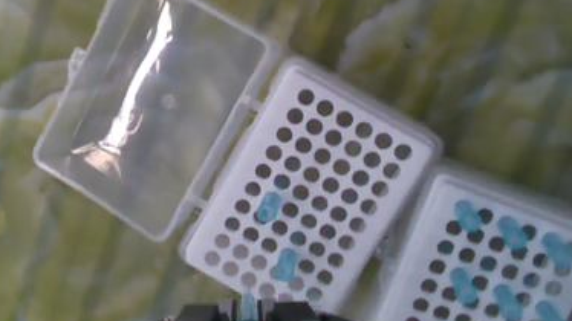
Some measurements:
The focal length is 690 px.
Range to the point at <253, 142>, in mm? Number only. -> 333
Next: the point at <43, 138> or the point at <273, 233>, which is closer to the camera? -> point at <273, 233>
Camera distance of the point at <193, 130>, in mm? Number only. -> 389
Could you check if the point at <526, 87> is closer to the camera than 210 millimeters? True or false? -> False
Which is the far one, the point at <231, 71> or the point at <546, 234>? -> point at <231, 71>
dist the point at <526, 87> to the point at <546, 234>, in mm? Number only. -> 85
